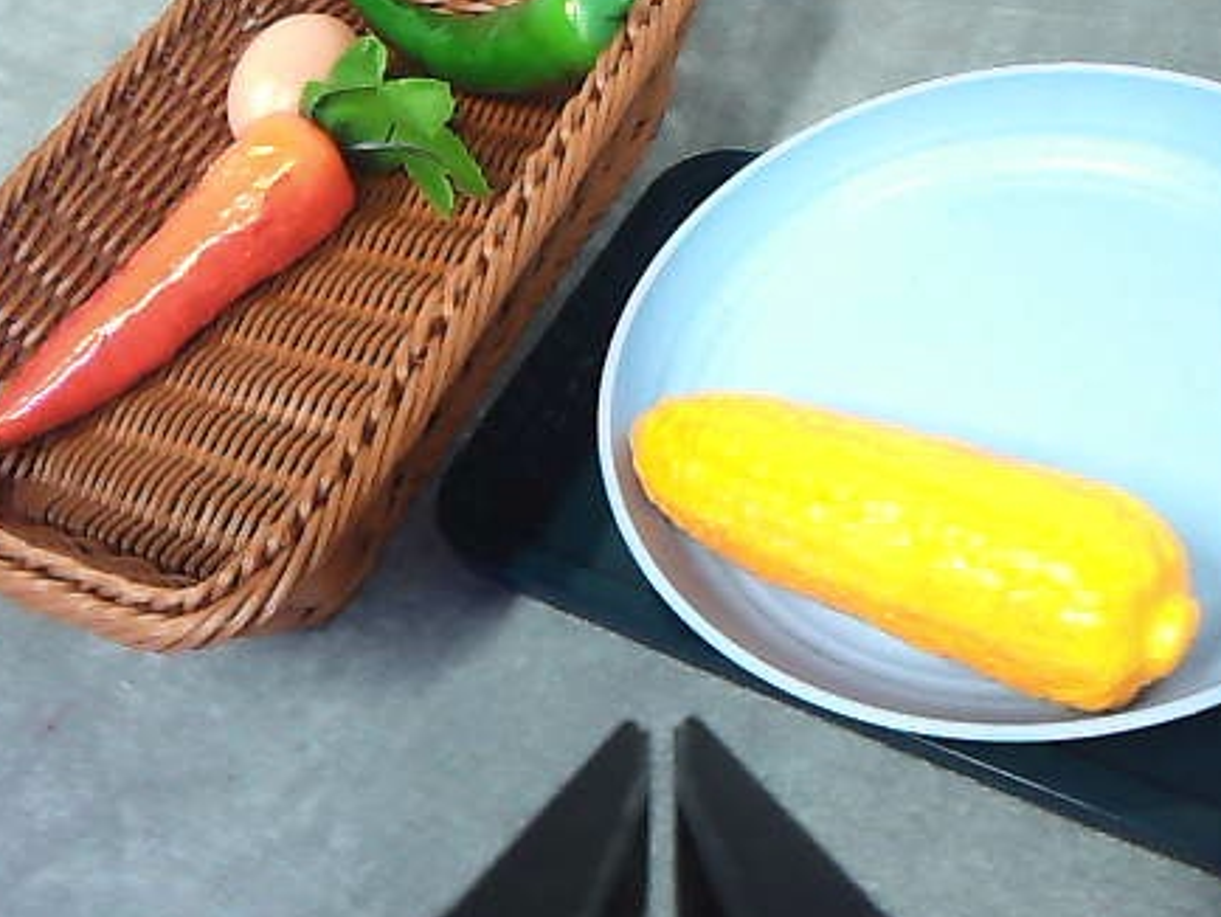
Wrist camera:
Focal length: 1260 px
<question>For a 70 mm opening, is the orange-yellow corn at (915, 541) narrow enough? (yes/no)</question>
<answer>yes</answer>
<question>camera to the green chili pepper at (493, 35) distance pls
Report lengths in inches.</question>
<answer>16.0 in or so.</answer>
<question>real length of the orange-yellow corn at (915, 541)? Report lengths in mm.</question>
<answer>Maybe 129 mm.</answer>
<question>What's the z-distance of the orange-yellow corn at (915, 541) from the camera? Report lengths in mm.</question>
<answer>It's about 259 mm away.</answer>
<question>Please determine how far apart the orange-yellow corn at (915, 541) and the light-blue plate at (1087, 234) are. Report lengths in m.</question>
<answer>Estimated: 0.127 m.</answer>
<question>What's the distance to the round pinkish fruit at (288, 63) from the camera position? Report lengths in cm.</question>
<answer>42.0 cm or so.</answer>
